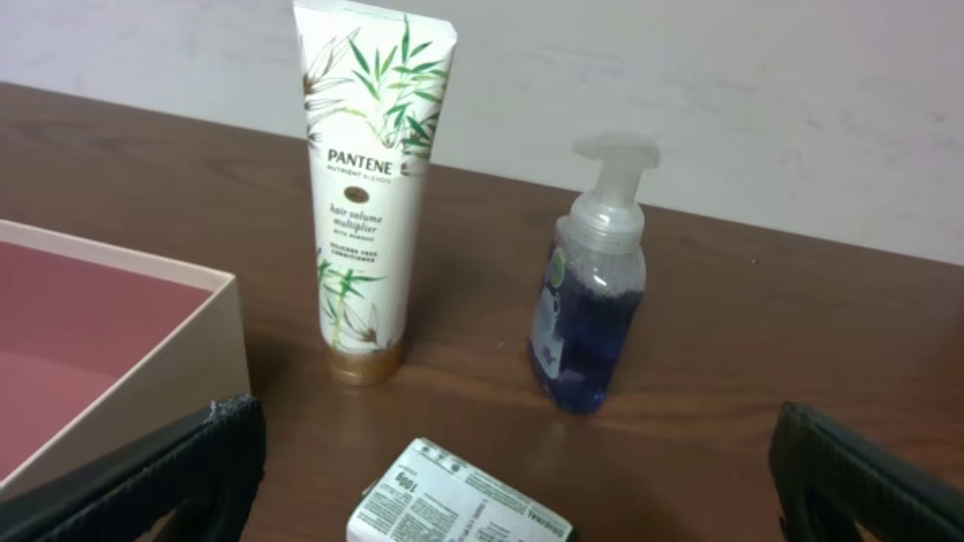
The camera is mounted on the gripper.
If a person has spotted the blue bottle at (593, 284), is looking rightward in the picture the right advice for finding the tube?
No
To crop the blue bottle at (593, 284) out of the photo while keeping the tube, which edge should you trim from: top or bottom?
Bottom
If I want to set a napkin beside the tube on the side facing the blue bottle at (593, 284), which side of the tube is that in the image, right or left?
Right
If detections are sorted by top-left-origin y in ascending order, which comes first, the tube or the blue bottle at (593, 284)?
The tube
